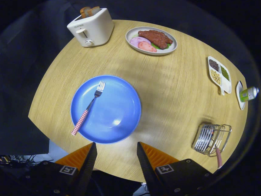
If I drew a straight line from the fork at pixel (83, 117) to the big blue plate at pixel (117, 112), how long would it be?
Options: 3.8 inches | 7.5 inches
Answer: 3.8 inches
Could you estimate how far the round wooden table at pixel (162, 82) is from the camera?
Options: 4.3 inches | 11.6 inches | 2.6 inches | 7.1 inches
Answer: 11.6 inches
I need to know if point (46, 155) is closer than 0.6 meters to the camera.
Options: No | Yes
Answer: No
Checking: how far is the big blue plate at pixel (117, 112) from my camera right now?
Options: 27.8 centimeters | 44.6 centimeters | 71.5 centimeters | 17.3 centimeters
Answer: 27.8 centimeters
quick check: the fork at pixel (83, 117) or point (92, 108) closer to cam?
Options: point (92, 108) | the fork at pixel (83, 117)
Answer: the fork at pixel (83, 117)
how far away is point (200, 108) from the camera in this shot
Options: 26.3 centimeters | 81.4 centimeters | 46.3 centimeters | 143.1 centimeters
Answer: 26.3 centimeters
